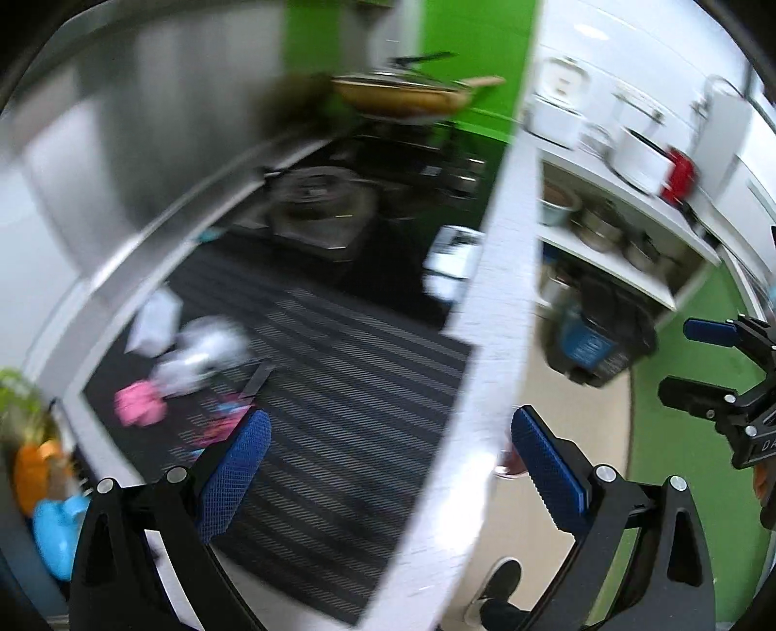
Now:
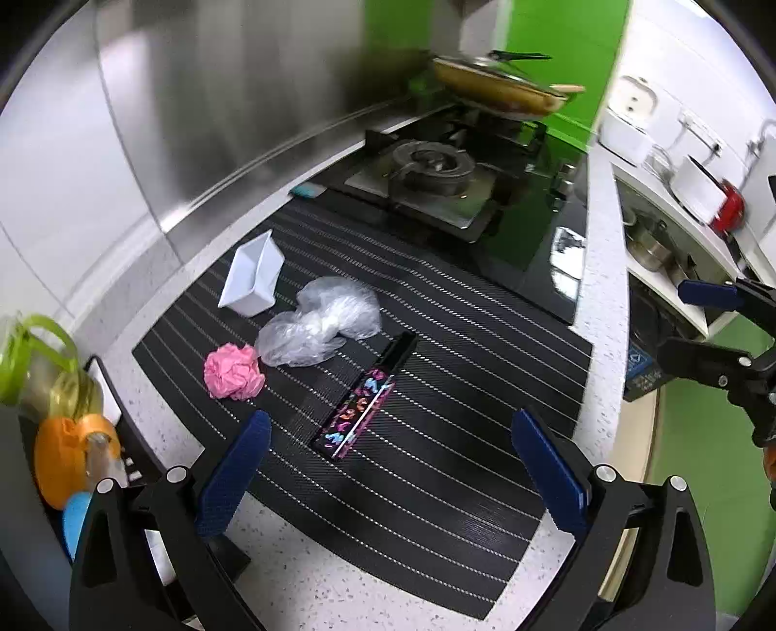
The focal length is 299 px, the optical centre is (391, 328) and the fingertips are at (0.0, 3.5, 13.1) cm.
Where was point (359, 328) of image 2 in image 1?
[225, 359]
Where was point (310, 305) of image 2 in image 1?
[185, 344]
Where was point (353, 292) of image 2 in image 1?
[223, 328]
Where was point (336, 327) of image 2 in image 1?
[207, 361]
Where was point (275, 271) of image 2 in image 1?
[169, 316]
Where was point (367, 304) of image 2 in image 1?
[234, 337]
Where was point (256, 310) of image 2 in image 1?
[156, 352]
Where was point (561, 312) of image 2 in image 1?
[436, 318]
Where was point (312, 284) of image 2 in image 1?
[191, 325]
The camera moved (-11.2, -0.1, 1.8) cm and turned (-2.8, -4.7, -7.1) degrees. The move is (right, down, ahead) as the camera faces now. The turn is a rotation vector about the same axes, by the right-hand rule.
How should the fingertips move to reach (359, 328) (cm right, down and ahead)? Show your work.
Match in image 1: (225, 359)
Lens distortion: too large to triangulate
Depth by eye ≈ 25.8 cm
Right of the camera = (x - centre x) * depth / focal length = (359 - 391) * 25.8 / 299 = -2.8 cm
Down from the camera = (y - centre y) * depth / focal length = (328 - 328) * 25.8 / 299 = 0.0 cm
Offset = (right, down, depth) - fingertips = (-2.8, 0.0, 25.8) - (0.0, 3.5, 13.1) = (-2.8, -3.5, 12.7) cm
Would the fingertips close on that exact spot? no
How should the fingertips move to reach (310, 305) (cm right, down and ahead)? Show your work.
Match in image 1: (185, 344)
Lens distortion: too large to triangulate
Depth by eye ≈ 24.7 cm
Right of the camera ≈ -6.9 cm
Down from the camera ≈ -2.0 cm
Offset = (right, down, depth) - fingertips = (-6.9, -2.0, 24.7) - (0.0, 3.5, 13.1) = (-6.9, -5.5, 11.6) cm
Would the fingertips close on that exact spot? no
